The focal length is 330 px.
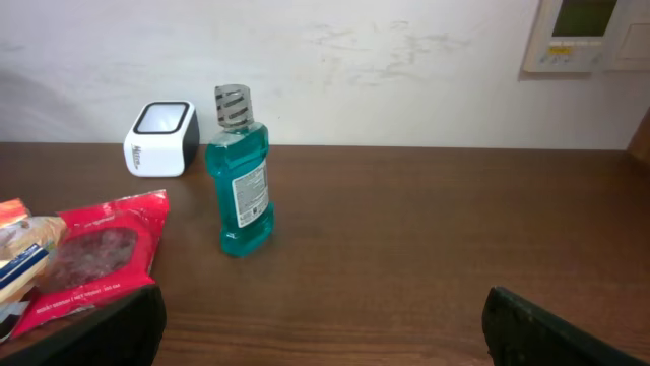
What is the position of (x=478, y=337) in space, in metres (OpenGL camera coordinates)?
(0.132, -0.130, -0.275)

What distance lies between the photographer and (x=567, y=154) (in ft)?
1.976

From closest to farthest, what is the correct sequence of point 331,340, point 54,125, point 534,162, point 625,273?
point 331,340, point 625,273, point 534,162, point 54,125

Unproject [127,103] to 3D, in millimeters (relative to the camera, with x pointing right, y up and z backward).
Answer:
(-361, 146, -607)

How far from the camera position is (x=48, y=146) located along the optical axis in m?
0.627

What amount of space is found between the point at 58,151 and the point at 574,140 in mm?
966

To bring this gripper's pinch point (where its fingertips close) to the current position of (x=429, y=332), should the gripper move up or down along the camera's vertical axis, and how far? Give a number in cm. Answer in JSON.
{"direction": "down", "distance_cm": 9.3}

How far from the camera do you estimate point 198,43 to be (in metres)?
0.550

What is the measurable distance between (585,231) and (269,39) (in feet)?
1.726

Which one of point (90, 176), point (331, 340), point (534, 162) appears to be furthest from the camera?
point (534, 162)

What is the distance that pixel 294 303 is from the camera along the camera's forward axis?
0.305m

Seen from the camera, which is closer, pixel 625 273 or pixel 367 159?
pixel 625 273

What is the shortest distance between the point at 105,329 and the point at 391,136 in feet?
1.940

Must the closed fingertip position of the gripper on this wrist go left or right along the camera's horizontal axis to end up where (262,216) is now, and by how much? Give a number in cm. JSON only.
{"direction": "left", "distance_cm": 6.5}

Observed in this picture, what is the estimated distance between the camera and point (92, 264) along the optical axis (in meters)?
0.303

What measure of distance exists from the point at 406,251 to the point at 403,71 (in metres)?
0.332

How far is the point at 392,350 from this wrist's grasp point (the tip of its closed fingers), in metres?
0.205

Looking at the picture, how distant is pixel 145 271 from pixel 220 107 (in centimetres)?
16.7

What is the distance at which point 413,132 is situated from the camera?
61.7cm

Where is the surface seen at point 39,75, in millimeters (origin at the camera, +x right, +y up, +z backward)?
(-510, 191, -588)

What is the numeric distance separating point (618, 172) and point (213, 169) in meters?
0.637

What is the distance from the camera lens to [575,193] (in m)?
0.479

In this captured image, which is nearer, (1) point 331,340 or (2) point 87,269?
(1) point 331,340

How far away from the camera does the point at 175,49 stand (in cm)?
55.6

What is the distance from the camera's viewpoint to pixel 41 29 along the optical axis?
0.550m

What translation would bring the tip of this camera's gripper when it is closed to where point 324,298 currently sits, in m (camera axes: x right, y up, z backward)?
(0.002, -0.075, -0.216)

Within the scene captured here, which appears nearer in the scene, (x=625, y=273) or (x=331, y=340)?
(x=331, y=340)
